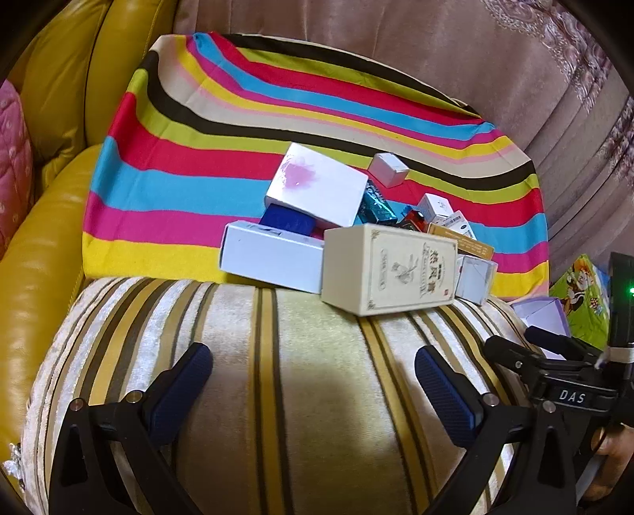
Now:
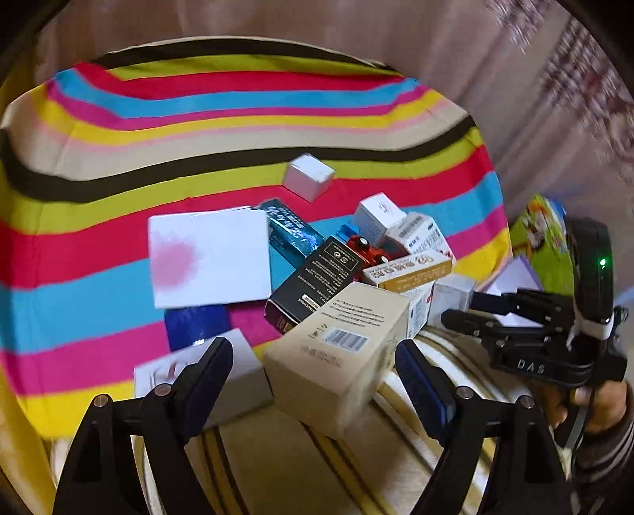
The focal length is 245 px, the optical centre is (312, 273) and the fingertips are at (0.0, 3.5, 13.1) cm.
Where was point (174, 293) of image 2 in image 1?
[285, 194]
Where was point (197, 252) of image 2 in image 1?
[315, 176]
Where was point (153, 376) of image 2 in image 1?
[248, 229]
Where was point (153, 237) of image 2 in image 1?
[289, 153]
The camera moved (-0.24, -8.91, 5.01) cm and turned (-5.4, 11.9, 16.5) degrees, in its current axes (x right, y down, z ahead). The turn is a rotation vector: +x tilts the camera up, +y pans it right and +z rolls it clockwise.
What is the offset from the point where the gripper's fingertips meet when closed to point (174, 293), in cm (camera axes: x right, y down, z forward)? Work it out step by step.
In image 1: (285, 194)
Lens distortion: noticeable, but triangulation still works here
Without the rotation = (285, 194) rotated by (5.4, -11.9, -16.5) degrees = (203, 182)
Shift in y = 182 - 293 = -111 px
Pixels from centre = 182 - 273 = -91 px
Depth = (focal length * move down - pixels from centre * move ahead) / shift = (245 * (-8.91) - (-91) * 5.01) / (-111) = (-2182.95 - (-455.91)) / (-111) = -1727.04 / (-111) = 15.6 cm
Right of the camera ~ -10.0 cm
Down from the camera ~ 1.5 cm
Offset = (right, down, depth) - fingertips = (-10.0, 1.5, 15.6) - (0.0, 3.5, 13.1) = (-10.0, -2.0, 2.5) cm
Would the fingertips close on that exact spot? no
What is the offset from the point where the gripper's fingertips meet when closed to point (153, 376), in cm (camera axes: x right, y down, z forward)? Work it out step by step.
In image 1: (248, 229)
Lens distortion: too large to triangulate
Depth ~ 11.2 cm
Right of the camera ~ -9.4 cm
Down from the camera ~ 6.1 cm
Offset = (right, down, depth) - fingertips = (-9.4, 6.1, 11.2) - (0.0, 3.5, 13.1) = (-9.4, 2.6, -1.9) cm
Would the fingertips close on that exact spot? no
